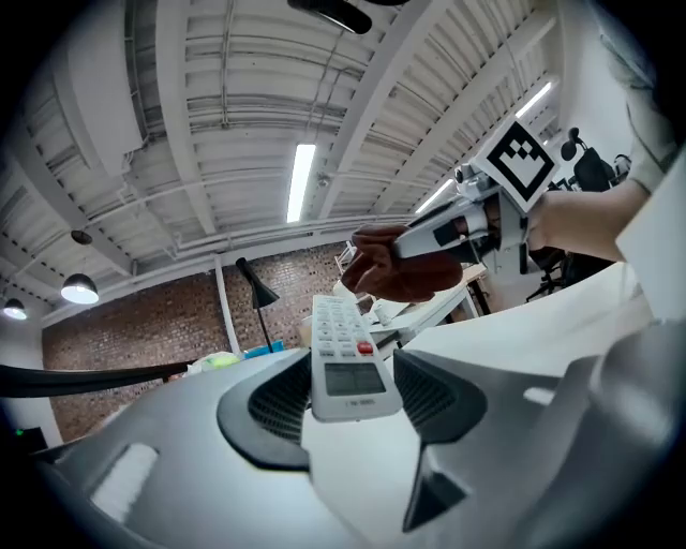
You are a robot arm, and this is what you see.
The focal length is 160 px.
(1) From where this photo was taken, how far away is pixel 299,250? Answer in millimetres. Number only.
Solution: 3095
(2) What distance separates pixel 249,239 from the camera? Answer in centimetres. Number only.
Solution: 241.9
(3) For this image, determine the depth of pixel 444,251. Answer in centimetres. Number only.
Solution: 16.7
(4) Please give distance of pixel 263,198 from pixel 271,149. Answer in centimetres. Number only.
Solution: 84.7
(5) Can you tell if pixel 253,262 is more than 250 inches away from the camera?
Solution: No
